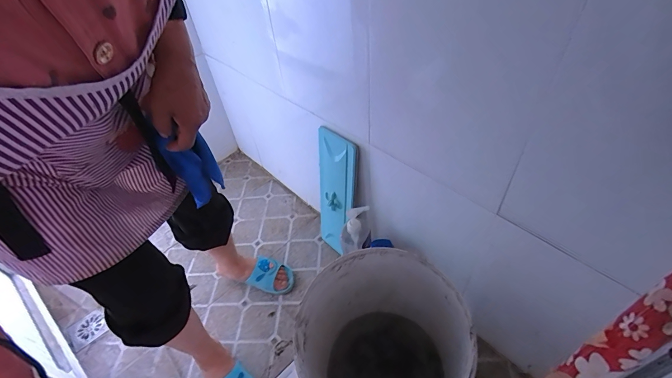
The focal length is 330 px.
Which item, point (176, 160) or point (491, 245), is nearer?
point (176, 160)

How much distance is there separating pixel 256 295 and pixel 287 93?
1.925 feet

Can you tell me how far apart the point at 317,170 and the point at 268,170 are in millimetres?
378

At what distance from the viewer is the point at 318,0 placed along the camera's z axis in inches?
25.24

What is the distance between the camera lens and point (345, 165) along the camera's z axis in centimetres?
82.9

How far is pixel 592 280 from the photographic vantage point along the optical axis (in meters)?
0.518

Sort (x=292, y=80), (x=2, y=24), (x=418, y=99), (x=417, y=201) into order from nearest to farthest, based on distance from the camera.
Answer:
(x=2, y=24) < (x=418, y=99) < (x=417, y=201) < (x=292, y=80)

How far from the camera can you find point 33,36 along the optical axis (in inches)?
6.79

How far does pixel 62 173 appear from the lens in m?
0.415

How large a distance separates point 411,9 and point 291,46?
1.012ft

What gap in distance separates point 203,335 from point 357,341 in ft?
1.177

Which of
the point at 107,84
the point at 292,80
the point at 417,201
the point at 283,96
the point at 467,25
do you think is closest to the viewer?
the point at 107,84

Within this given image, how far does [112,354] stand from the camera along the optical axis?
0.912 meters

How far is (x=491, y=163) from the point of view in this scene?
22.10 inches

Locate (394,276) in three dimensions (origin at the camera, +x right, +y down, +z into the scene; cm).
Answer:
(12.6, 19.1, 72.1)

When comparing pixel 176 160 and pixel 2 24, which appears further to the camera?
pixel 176 160

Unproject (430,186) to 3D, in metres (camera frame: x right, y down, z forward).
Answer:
(0.195, -0.004, 0.683)

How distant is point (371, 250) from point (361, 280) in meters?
0.079

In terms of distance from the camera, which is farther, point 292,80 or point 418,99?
point 292,80

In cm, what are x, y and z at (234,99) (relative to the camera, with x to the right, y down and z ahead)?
(-36.3, -31.8, 118.5)

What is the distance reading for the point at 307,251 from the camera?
106.9 centimetres

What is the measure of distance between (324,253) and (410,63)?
662mm

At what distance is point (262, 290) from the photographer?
98.5cm
